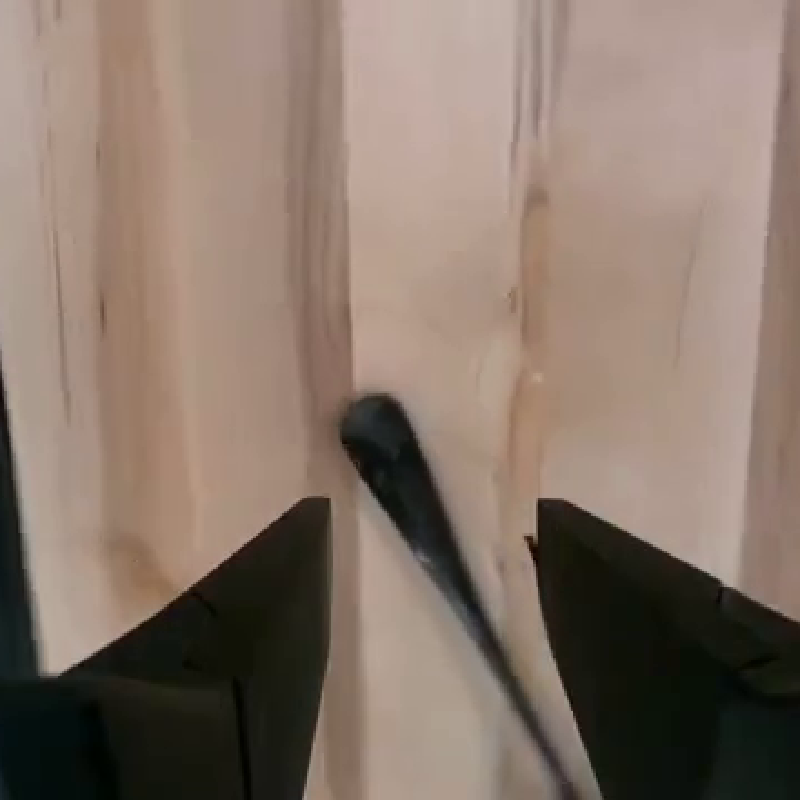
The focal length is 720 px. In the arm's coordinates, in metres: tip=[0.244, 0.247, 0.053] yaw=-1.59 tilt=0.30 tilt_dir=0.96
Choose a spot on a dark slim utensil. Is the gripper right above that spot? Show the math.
Dark slim utensil: pixel (383, 445)
Spot straight below the gripper: (487, 430)
Offset right in the image ≈ -0.023 m
Offset up in the image ≈ -0.004 m
Image right, in the arm's axes = (cos(yaw), sin(yaw)) = (cos(-1.59), sin(-1.59)) = (-0.019, -1.000)
Image up, in the arm's axes = (-sin(yaw), cos(yaw)) = (1.000, -0.019)
Move = offset right × image right + offset up × image up = -0.023 × (-0.019, -1.000) + (-0.004) × (1.000, -0.019) = (-0.004, 0.023) m
Target = tip + move = (0.244, 0.247) + (-0.004, 0.023) = (0.240, 0.270) m
Length of the move = √((-0.004)² + 0.023²) = 0.023 m
Lined up (within 0.02 m)? 0.023 ≥ 0.02, so no
